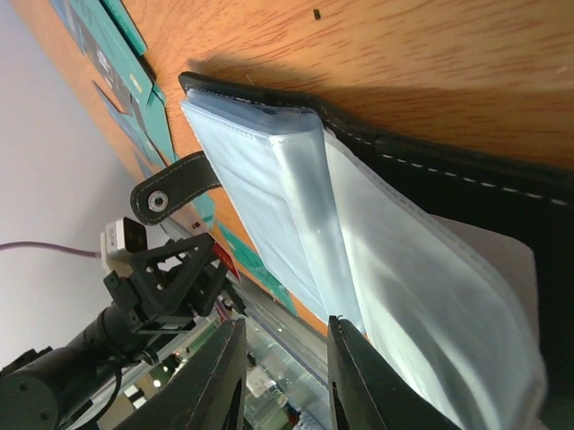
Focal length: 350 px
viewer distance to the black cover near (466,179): 55 millimetres
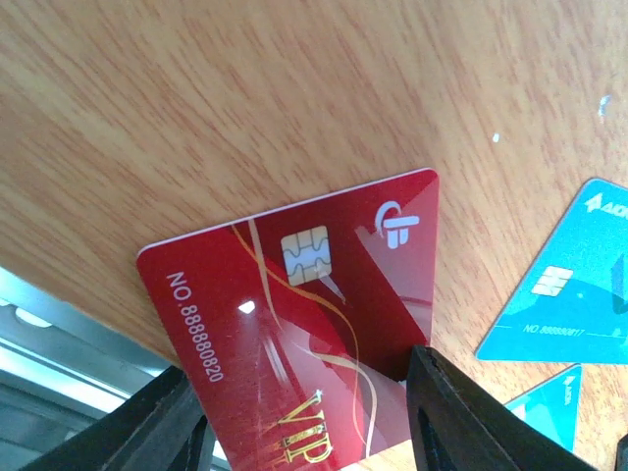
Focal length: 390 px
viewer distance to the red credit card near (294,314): 73 millimetres
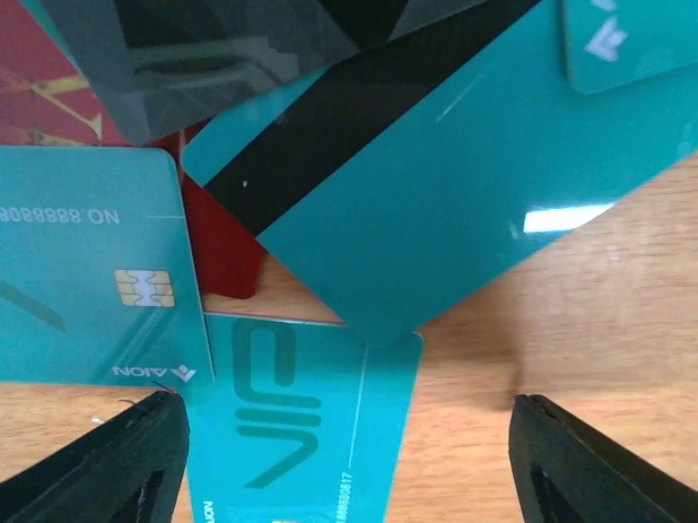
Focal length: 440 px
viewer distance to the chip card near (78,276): 85 millimetres
